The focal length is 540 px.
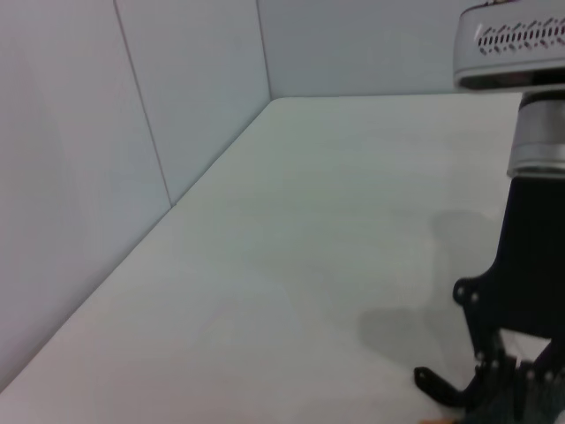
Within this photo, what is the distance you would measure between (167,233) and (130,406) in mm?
253

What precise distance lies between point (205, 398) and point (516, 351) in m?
0.250

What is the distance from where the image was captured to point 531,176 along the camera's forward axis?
0.293 metres

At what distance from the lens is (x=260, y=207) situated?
0.675m

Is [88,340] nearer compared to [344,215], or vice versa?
[88,340]

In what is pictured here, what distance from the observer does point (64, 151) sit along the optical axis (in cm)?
51.4

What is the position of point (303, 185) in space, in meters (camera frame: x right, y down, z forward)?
(0.035, -0.039, 0.710)

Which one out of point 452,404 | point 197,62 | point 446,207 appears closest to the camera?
point 452,404

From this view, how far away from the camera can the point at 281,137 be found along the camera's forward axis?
0.853 meters

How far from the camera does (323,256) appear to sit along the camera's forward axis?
1.869ft

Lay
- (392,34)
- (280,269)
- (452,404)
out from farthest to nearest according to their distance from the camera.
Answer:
(392,34)
(280,269)
(452,404)

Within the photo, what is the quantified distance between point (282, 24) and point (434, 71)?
265 mm

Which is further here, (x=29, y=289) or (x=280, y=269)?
(x=280, y=269)

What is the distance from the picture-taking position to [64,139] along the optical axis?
1.681ft

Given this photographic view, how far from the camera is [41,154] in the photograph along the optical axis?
0.489m

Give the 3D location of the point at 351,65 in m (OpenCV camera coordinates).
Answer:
(0.128, -0.255, 0.925)

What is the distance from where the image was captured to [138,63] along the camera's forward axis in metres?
0.605

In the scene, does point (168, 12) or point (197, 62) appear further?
point (197, 62)

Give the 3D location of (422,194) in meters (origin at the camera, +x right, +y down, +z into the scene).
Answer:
(0.176, -0.024, 0.651)

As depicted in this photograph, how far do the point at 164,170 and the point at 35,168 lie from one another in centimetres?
20.8

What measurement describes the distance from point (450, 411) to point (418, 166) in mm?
386

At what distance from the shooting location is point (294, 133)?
0.857 meters

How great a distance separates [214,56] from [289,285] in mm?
394
